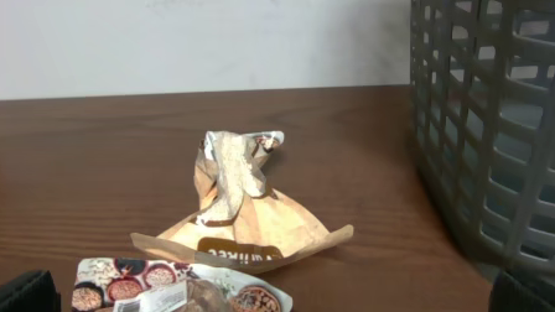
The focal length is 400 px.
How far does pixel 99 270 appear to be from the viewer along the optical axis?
0.258 m

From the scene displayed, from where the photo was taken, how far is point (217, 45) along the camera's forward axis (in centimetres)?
58.2

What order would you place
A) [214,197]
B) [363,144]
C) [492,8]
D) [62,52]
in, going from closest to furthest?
[492,8] → [214,197] → [363,144] → [62,52]

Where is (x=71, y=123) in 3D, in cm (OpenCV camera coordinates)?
(-29.6, -4.7, 55.3)

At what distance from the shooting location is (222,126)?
0.526 metres

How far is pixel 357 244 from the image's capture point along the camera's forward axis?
0.341 meters

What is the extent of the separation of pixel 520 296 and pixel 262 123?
46.0 centimetres

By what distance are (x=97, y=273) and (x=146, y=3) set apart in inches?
16.44

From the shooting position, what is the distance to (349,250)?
0.336 meters

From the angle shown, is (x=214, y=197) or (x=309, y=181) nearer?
(x=214, y=197)

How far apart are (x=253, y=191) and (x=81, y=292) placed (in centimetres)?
15.4

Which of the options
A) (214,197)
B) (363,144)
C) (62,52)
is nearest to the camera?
(214,197)

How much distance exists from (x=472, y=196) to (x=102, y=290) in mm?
255

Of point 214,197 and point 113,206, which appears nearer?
point 214,197

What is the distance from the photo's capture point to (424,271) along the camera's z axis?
31.6cm

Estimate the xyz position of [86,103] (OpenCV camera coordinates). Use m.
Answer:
(-0.302, -0.083, 0.610)

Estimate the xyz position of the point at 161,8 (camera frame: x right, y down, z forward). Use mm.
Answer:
(-164, -209, 553)

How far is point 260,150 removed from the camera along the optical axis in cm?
39.3

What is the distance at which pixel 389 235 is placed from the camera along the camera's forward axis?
0.349 m

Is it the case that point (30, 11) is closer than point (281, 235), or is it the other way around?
point (281, 235)

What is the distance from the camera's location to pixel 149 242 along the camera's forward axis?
283 mm

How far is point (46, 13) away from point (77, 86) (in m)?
0.116

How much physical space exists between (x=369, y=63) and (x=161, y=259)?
43.1 centimetres
